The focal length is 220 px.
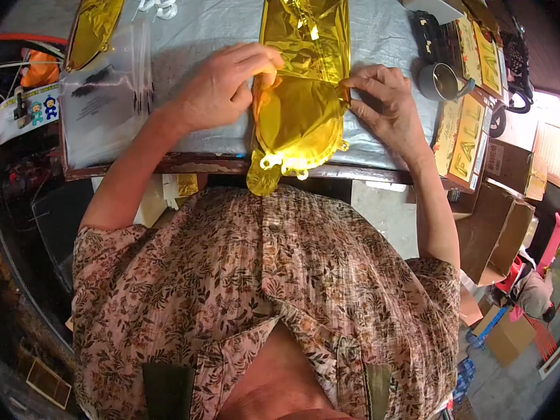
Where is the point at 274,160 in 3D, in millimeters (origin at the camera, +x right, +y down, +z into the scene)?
(-7, -62, 263)

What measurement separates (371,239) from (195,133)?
0.30m

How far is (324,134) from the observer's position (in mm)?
270

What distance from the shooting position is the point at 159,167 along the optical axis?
289mm

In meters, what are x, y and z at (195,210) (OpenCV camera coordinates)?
(-0.134, 0.001, 0.328)

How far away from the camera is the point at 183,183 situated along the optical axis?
92.1 centimetres

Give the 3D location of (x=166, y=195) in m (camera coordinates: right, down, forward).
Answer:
(-0.549, -0.073, 0.944)

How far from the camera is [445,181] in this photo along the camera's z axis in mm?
317

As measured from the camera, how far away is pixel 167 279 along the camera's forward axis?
196 millimetres

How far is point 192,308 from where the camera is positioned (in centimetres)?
16.8

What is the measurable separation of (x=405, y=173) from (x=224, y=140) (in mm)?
291

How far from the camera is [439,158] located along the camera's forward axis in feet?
0.99

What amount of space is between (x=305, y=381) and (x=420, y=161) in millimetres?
287

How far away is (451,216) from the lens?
26.1cm

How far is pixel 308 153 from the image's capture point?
27.2cm
